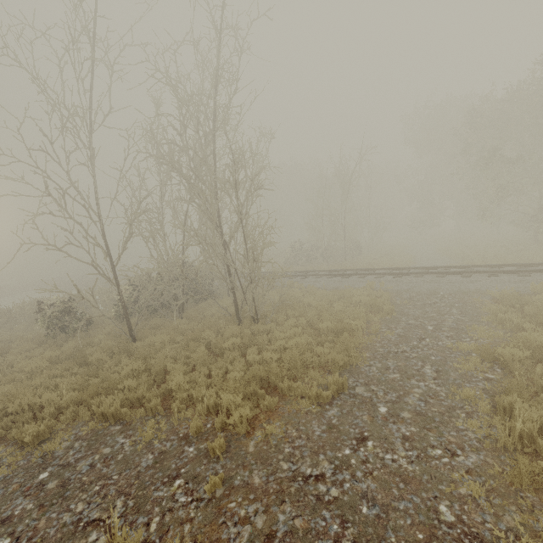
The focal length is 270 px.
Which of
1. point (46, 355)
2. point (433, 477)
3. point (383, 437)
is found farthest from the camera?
point (46, 355)

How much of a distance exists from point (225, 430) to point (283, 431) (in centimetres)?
131

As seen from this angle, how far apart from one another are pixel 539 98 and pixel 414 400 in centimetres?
2301

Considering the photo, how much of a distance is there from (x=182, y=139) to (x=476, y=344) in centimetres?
1316

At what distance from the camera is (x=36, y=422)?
736 centimetres

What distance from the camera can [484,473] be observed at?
4.16m

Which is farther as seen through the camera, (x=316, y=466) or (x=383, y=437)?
(x=383, y=437)

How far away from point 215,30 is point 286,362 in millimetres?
13812

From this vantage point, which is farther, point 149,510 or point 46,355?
point 46,355

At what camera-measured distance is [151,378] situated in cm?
852

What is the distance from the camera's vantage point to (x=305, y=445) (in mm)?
5227

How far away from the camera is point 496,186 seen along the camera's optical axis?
723 inches

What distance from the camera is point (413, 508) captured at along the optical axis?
3820mm

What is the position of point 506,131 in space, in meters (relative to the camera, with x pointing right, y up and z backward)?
(16.71, 9.96, -19.27)

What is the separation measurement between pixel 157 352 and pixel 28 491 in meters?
5.52

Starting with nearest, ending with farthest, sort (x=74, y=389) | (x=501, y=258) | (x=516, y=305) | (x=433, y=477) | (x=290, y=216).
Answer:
(x=433, y=477) → (x=74, y=389) → (x=516, y=305) → (x=501, y=258) → (x=290, y=216)

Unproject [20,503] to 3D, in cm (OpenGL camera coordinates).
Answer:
(-449, -416, -486)

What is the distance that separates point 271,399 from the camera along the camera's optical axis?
6.48 meters

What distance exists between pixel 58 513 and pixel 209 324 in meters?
7.82

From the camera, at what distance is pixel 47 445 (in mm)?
6160

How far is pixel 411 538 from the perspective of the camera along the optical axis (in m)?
3.47

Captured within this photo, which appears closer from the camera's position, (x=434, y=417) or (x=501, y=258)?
(x=434, y=417)
